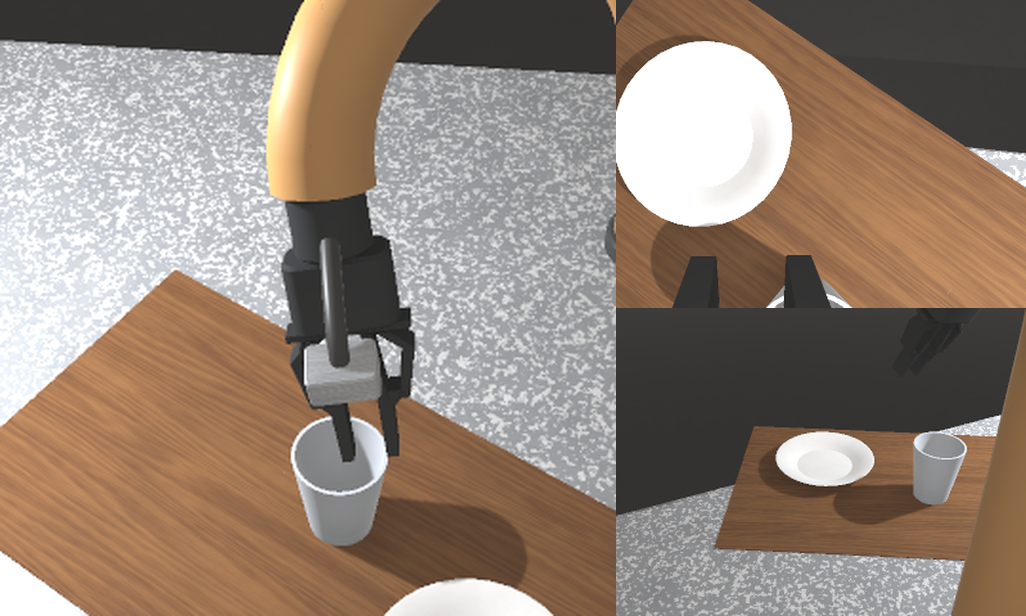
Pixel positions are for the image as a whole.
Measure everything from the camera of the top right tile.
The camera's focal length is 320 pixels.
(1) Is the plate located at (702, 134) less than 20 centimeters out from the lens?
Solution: Nope
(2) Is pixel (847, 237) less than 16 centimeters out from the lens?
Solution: Nope
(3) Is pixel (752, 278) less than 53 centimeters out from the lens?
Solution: Yep
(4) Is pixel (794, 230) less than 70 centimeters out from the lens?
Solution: Yep
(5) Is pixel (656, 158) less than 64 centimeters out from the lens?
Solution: Yep
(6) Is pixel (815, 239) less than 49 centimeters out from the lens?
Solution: Yep
